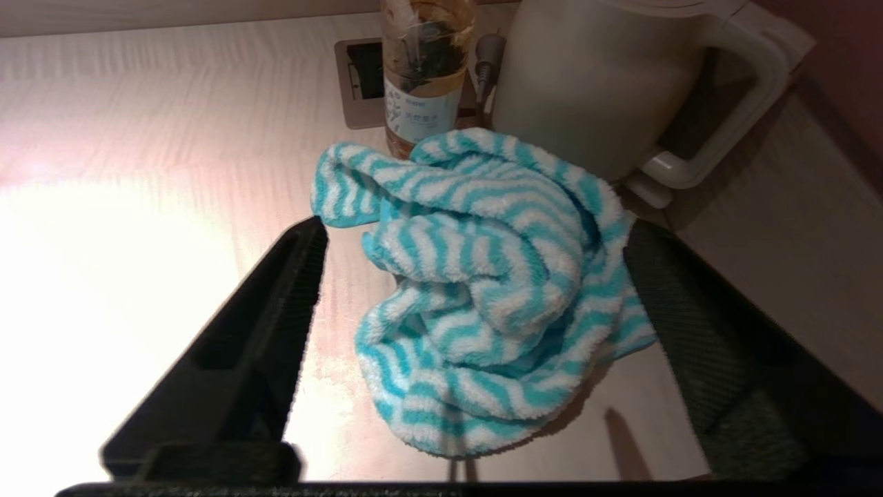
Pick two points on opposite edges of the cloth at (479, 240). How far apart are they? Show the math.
Actual span: about 21.3 cm
Endpoints: (446, 132), (538, 430)
Apparent span = sqrt((538 - 446)^2 + (430 - 132)^2) = 312 px
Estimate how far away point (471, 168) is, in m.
0.310
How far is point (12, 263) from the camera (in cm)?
34.8
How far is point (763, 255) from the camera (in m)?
0.306
